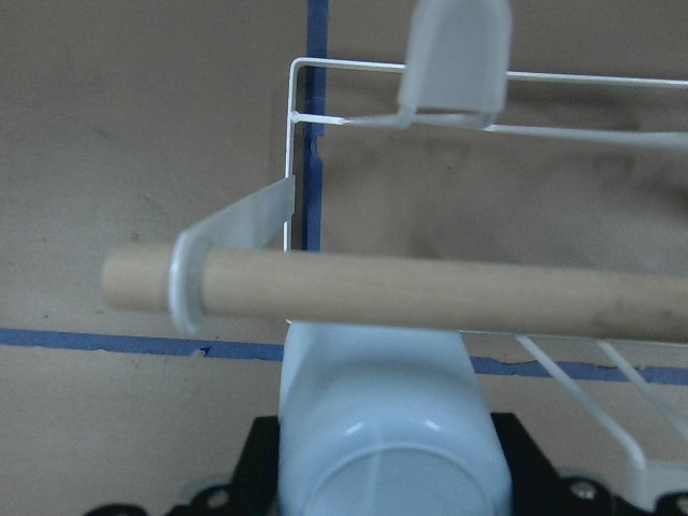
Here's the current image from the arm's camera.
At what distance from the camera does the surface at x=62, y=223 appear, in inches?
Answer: 10.4 inches
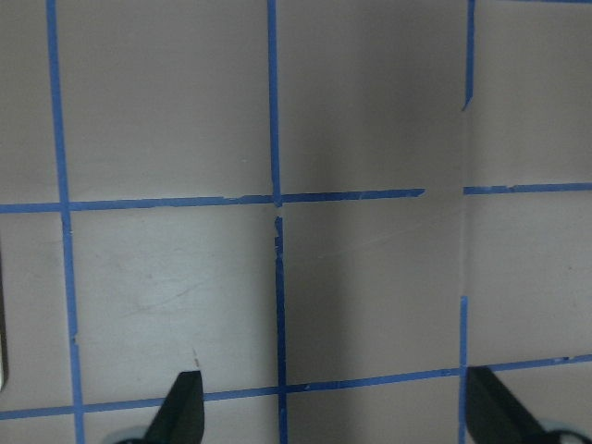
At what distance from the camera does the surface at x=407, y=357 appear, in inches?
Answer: 22.1 inches
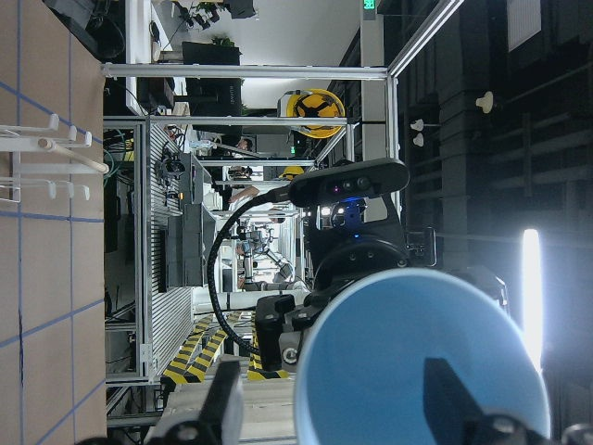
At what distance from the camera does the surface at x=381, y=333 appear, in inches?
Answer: 7.2 inches
